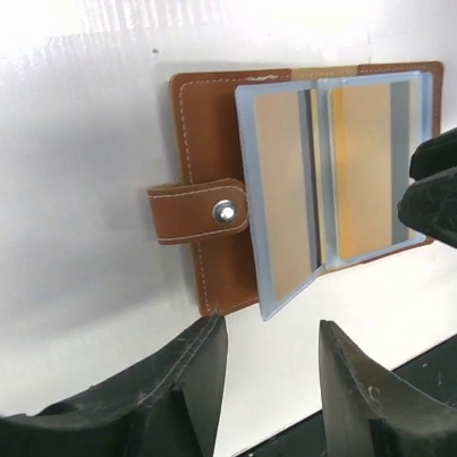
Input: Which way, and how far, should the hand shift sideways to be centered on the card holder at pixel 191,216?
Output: The side offset from the fingertips to the card holder at pixel 191,216 works out to 3.1cm to the left.
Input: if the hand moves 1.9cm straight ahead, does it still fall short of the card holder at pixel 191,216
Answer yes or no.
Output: Yes
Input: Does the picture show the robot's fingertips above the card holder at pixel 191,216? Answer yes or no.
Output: No.
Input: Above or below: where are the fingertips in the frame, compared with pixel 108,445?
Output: The fingertips appear above pixel 108,445 in the frame.
